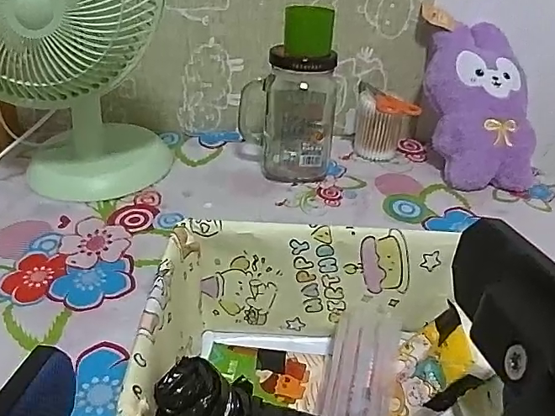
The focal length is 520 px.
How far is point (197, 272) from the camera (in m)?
0.316
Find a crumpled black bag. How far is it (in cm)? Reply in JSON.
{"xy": [227, 393], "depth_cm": 23.0}
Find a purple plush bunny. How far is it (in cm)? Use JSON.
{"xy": [483, 109], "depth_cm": 56.1}
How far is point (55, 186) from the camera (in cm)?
50.8
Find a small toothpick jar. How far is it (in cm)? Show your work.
Location: (377, 129)
Edge pixels: (356, 117), (405, 138)
Span in the image = √((405 − 356)² + (138 − 117)²) = 53 px
Physical span ≈ 6.6 cm
Depth = focal length × physical span ÷ span in the image = 520 × 6.6 ÷ 53 = 64.8 cm
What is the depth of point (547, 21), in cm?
63.2
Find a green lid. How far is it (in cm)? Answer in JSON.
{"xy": [310, 32], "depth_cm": 49.7}
